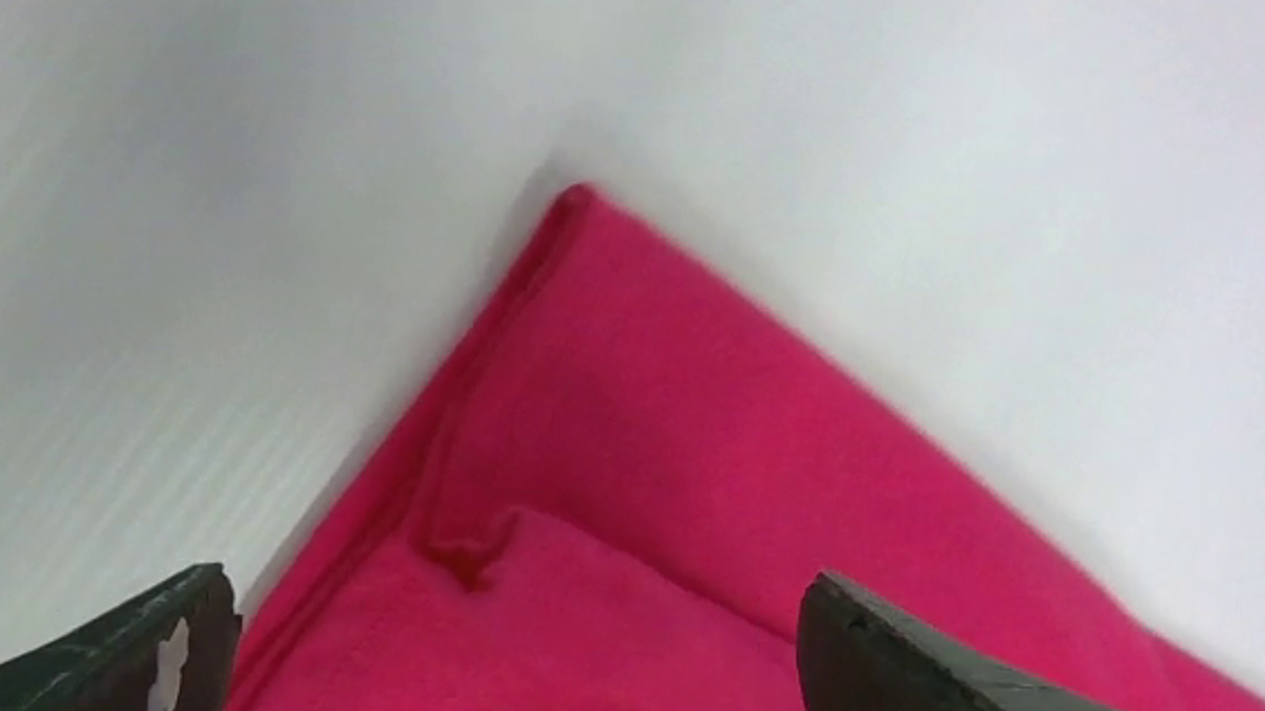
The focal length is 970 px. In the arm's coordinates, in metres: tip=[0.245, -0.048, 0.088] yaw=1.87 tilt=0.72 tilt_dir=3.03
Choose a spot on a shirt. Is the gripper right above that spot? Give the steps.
Shirt: at (662, 496)
Where the gripper would land: (398, 486)
Offset right in the image ≈ 0.066 m
Offset up in the image ≈ -0.007 m
Image right, in the arm's axes = (cos(yaw), sin(yaw)) = (cos(1.87), sin(1.87)) = (-0.295, 0.956)
Image up, in the arm's axes = (-sin(yaw), cos(yaw)) = (-0.956, -0.295)
Move = offset right · image right + offset up · image up = 0.066 · (-0.295, 0.956) + (-0.007) · (-0.956, -0.295) = (-0.013, 0.065) m
New position = tip + move = (0.245, -0.048) + (-0.013, 0.065) = (0.232, 0.017) m
Distance to move = √((-0.013)² + 0.065²) = 0.066 m
Lined up (within 0.02 m)? 0.066 ≥ 0.02, so no
